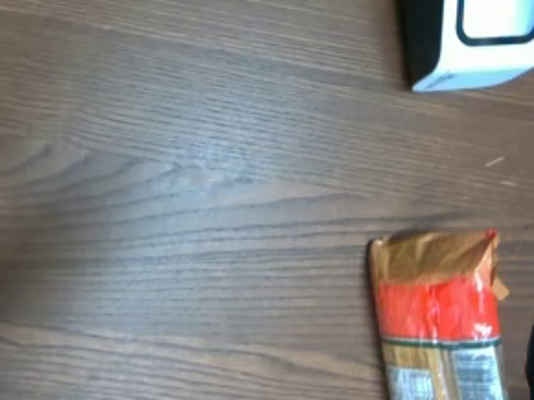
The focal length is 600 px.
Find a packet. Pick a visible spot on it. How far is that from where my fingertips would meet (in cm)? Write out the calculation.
Where the fingertips would meet: at (199, 330), depth ≈ 9.5 cm
Packet: at (437, 284), depth ≈ 43.6 cm
Forward = object depth - fingertip depth = 43.6 - 9.5 = 34.1 cm
Right of the fingertips ≈ 17.0 cm
Down from the fingertips ≈ 8.8 cm
Total distance = sqrt(forward^2 + right^2 + down^2) = sqrt(34.1^2 + 17.0^2 + 8.8^2) = 39.1 cm
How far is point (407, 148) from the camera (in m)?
0.479
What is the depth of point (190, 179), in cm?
44.0
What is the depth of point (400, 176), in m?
0.475
